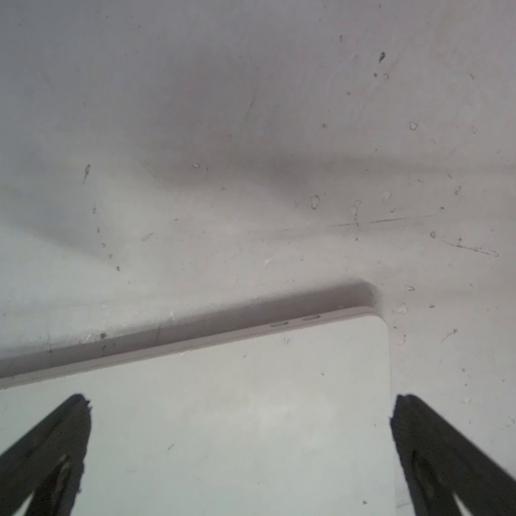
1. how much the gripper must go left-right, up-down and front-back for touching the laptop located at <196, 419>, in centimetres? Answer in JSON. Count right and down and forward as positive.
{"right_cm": -2, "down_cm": 4, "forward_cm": 3}
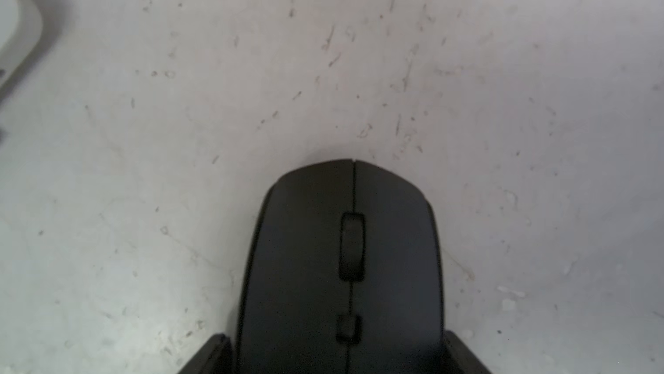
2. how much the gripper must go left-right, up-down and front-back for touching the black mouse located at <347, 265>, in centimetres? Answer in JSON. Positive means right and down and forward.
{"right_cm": 0, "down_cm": -3, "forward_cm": 0}
